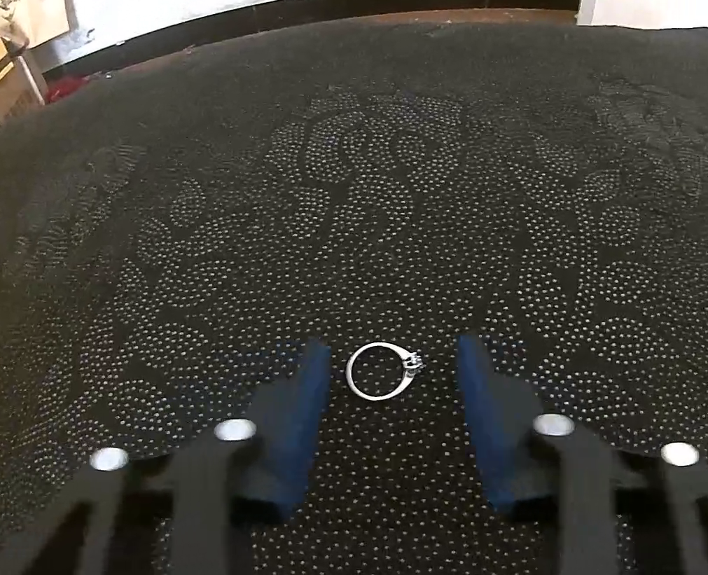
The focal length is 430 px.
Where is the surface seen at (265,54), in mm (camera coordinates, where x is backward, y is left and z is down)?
(-248, 61, -150)

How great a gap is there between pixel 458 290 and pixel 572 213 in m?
0.060

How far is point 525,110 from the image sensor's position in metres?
0.189

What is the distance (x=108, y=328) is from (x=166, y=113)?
0.141 meters

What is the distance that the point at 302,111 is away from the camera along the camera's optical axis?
0.205m

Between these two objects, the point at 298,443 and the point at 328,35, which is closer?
the point at 298,443

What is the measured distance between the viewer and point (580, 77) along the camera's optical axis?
0.667 feet

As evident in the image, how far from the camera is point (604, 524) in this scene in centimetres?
5.2

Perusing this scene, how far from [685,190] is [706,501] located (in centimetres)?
15.9

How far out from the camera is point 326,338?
0.137 m

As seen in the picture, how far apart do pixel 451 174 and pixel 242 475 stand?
140mm

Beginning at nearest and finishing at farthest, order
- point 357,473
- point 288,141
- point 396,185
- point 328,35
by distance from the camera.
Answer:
point 357,473, point 396,185, point 288,141, point 328,35

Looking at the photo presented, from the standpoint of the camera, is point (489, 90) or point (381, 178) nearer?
point (381, 178)

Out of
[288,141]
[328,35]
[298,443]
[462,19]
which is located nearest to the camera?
[298,443]

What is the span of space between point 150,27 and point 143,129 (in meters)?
1.376

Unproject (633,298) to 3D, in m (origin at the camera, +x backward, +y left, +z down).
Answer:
(-0.129, -0.098, 0.006)

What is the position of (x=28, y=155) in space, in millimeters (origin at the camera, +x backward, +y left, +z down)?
(-230, 235, -84)

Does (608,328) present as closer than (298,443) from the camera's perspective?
No

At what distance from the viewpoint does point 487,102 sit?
0.640 ft

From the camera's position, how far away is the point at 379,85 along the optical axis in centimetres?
21.0

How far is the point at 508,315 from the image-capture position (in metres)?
0.133

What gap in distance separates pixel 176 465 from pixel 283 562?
0.053 meters

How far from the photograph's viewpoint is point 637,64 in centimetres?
21.2
